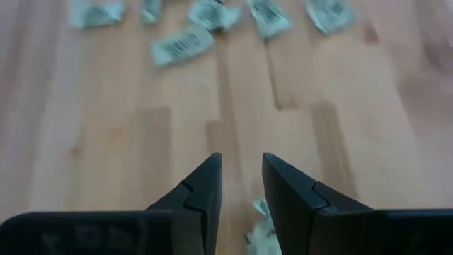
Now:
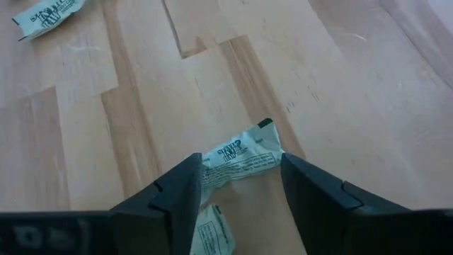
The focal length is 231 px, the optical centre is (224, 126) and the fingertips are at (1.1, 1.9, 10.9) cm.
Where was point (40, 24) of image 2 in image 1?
[170, 56]
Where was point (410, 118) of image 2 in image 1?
out of view
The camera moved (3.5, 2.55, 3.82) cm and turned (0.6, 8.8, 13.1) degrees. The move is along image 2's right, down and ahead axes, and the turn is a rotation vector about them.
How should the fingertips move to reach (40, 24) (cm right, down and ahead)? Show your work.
Same point in image 1: (170, 56)
Lens distortion: small
Corrected for the turn = (170, 56) rotated by (-0.6, -8.8, -13.1) degrees = (116, 74)
Shift in x = 116 - 40 = 76 px
Pixels from centre = 116 - 224 = -108 px
Depth = (focal length * move right - pixels from centre * move ahead) / shift = (231 * 3.5 - (-108) * 3.82) / 76 = (808.5 - (-412.56)) / 76 = 1221.06 / 76 = 16.1 cm
Right of the camera: about -13.0 cm
Down from the camera: about -7.2 cm
Offset = (right, down, depth) - fingertips = (-13.0, -7.2, 16.1) - (1.1, 1.9, 10.9) = (-14.1, -9.1, 5.2) cm
Would closing now pinch that exact spot? no
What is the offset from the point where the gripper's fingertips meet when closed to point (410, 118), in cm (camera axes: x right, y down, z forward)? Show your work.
Same point in image 1: out of view, so can't triangulate
Depth: about 11.4 cm
Right of the camera = (x - centre x) * depth / focal length = (410 - 224) * 11.4 / 231 = 9.2 cm
Down from the camera = (y - centre y) * depth / focal length = (118 - 126) * 11.4 / 231 = -0.4 cm
Offset = (right, down, depth) - fingertips = (9.2, -0.4, 11.4) - (1.1, 1.9, 10.9) = (8.1, -2.3, 0.5) cm
Would closing now pinch that exact spot? no
